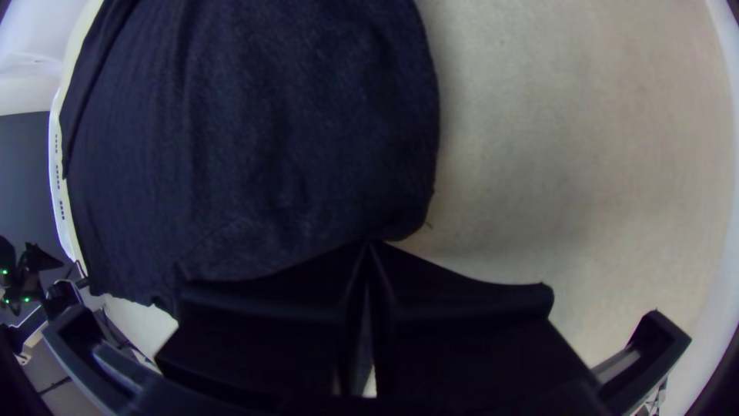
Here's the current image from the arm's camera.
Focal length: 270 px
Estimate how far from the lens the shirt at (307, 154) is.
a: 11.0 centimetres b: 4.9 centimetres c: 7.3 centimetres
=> a
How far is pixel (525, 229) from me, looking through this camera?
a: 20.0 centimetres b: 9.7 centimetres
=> b
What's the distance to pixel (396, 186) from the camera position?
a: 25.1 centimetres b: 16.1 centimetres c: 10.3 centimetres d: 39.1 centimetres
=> c
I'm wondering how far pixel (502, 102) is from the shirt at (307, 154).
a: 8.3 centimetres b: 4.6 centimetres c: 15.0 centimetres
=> a
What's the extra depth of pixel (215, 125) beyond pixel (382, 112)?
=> 2.1 centimetres.
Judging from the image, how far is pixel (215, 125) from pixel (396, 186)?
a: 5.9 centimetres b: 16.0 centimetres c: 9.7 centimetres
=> c
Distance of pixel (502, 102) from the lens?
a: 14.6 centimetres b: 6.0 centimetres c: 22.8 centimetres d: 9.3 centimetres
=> d
